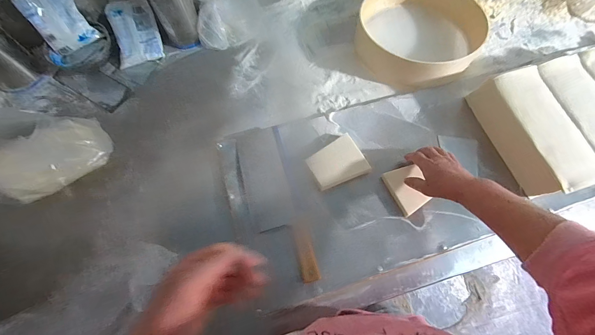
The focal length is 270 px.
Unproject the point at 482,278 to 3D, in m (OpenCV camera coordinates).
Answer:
(0.922, 0.552, 1.347)

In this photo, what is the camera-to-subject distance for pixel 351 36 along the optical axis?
0.719 m

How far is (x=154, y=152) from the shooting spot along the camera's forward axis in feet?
1.983

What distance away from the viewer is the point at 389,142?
0.600 metres

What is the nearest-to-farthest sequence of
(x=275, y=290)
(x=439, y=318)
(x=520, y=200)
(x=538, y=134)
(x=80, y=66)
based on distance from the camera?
(x=520, y=200), (x=275, y=290), (x=538, y=134), (x=80, y=66), (x=439, y=318)

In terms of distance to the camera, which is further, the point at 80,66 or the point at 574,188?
the point at 80,66

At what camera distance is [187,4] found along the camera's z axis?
0.629 m

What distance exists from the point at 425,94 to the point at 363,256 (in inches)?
15.92

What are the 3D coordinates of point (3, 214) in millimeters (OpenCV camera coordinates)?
(-607, 98, 559)

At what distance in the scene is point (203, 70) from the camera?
67.4 centimetres

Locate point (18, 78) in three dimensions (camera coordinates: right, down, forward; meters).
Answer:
(-0.672, -0.214, 0.651)

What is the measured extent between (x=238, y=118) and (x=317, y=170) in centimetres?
23.3

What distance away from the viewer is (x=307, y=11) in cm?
77.6

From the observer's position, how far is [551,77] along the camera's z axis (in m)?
0.582

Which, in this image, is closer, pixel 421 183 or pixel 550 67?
pixel 421 183

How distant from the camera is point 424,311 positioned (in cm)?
123.7

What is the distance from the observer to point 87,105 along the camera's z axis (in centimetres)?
64.3

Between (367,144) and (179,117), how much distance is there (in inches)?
16.98

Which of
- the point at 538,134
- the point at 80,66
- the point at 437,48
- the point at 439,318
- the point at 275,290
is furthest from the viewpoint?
the point at 439,318

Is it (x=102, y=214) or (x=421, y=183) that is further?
(x=102, y=214)

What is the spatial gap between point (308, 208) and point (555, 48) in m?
0.841

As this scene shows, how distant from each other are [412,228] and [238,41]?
0.626 meters

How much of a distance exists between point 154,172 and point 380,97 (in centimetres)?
55.4
